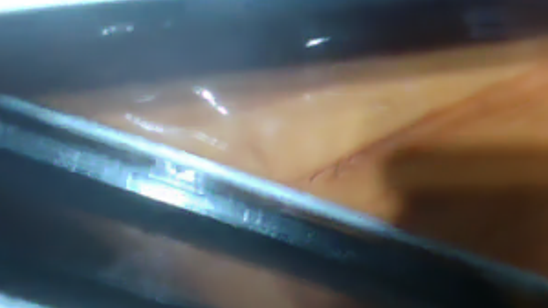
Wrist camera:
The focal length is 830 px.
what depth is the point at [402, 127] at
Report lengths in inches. Roughly 17.8 inches.
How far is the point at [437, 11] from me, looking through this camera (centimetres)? Roughly 44.2 centimetres.
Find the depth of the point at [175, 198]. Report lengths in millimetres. Roughly 447 millimetres.
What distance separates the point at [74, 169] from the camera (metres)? Roughly 0.448 metres.
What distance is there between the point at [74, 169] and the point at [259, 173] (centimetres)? Roughly 9.6 centimetres.
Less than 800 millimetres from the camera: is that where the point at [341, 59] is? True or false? True.
